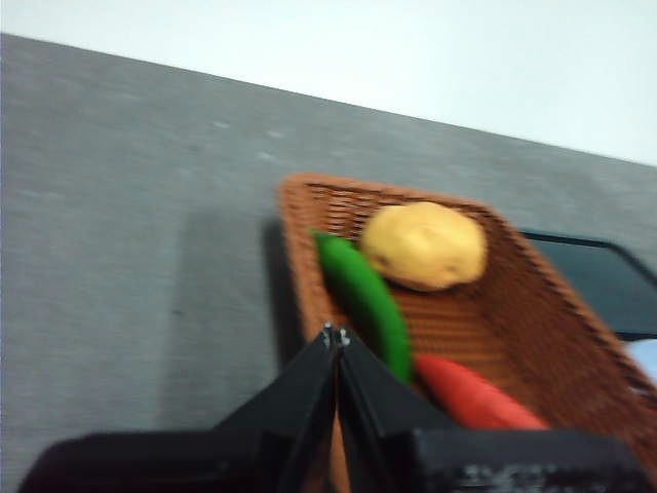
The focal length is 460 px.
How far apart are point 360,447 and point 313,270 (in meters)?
0.175

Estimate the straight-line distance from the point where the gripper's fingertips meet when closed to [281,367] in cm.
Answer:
15.5

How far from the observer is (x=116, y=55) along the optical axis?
676 mm

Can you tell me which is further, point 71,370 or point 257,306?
point 257,306

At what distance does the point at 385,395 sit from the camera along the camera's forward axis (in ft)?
0.296

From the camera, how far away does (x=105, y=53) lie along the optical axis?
67.0 centimetres

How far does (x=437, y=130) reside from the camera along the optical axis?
0.811 m

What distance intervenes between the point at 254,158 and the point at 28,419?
0.351m

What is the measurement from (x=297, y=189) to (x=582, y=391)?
227 mm

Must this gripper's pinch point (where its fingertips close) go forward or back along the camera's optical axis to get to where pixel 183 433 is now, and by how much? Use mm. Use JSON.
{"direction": "back", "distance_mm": 76}

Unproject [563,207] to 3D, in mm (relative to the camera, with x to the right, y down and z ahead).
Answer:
(314, -55, 650)

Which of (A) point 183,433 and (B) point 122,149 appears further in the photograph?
(B) point 122,149

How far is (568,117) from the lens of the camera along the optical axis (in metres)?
0.933

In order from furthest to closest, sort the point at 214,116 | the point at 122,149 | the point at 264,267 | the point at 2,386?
1. the point at 214,116
2. the point at 122,149
3. the point at 264,267
4. the point at 2,386

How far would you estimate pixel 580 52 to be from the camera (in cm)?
85.2

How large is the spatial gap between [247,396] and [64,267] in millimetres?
149

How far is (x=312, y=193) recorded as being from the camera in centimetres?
35.9

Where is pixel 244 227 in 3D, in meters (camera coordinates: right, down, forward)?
(-0.077, -0.017, 0.392)

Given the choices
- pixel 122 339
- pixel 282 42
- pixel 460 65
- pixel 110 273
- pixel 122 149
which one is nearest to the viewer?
pixel 122 339

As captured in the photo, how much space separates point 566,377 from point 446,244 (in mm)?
110

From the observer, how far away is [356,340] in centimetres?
11.8

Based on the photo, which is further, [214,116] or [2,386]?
[214,116]

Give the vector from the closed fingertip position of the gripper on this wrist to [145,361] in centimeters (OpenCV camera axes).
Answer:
(-10.4, 3.5, 12.3)

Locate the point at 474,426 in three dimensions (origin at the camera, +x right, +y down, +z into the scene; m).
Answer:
(0.070, 0.091, 0.238)

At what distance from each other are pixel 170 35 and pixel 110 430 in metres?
0.618

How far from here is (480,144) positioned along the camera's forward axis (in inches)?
32.08

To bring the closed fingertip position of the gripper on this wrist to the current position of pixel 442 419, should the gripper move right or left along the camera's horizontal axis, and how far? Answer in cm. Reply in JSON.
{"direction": "right", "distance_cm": 1.9}
